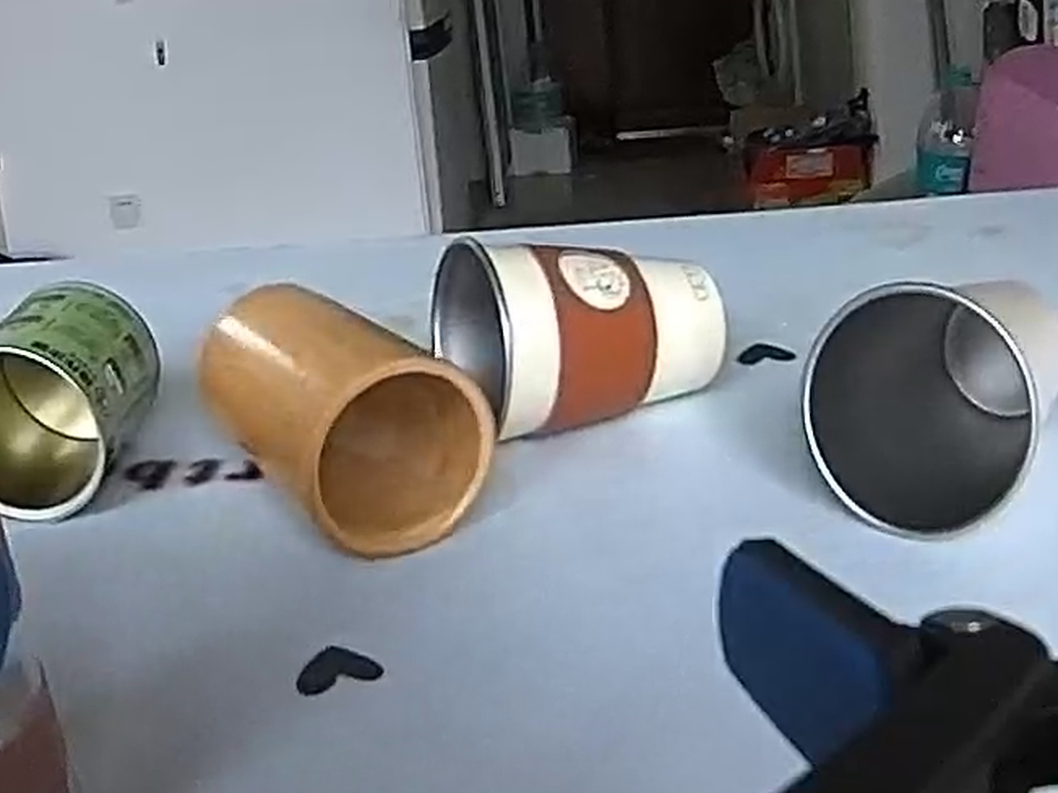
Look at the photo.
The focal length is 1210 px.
the steel-lined cream cup at (570, 341) span	4.7 inches
the steel-lined cream cup at (570, 341) span across	2.7 inches
depth at the green tin cup at (65, 377)	17.3 inches
depth at the steel-lined cream cup at (570, 341)	17.5 inches
